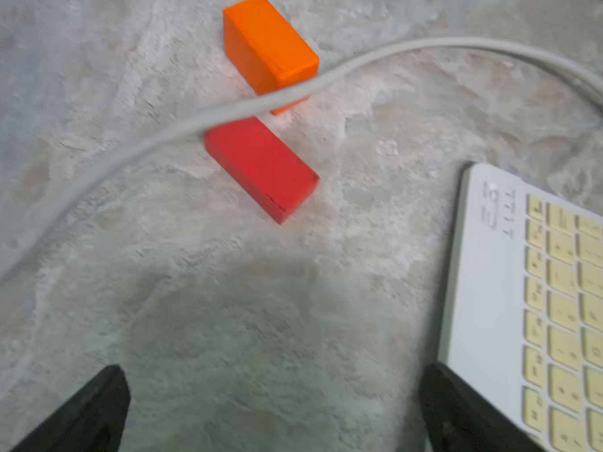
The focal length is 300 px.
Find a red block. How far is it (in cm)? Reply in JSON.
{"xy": [249, 152], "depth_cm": 16.1}
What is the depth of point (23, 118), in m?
0.169
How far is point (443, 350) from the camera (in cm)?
14.1
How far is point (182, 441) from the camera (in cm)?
12.6
